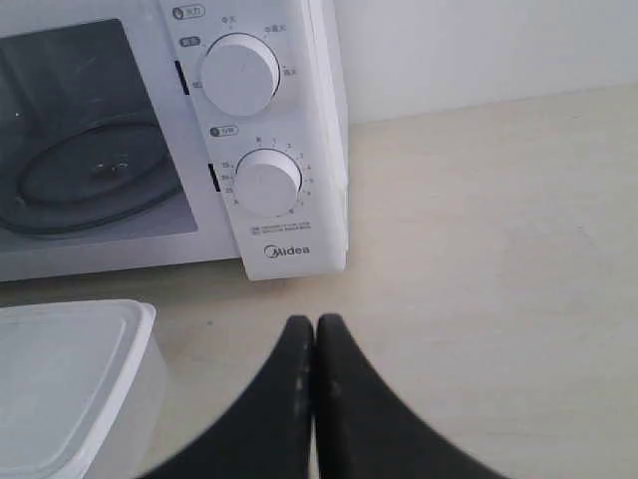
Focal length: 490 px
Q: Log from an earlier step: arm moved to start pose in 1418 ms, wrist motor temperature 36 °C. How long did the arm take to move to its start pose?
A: 1418 ms
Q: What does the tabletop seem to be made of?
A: It seems to be made of light-coloured wood or a wood-look material.
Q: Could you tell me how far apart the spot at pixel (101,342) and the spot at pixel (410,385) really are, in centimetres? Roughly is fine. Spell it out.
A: Twenty centimetres.
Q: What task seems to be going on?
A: Possibly something involving the microwave, but it's unclear
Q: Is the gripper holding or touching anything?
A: No, nothing can be seen in its grip.
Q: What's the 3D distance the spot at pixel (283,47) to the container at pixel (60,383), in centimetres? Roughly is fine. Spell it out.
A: Twenty-four centimetres.
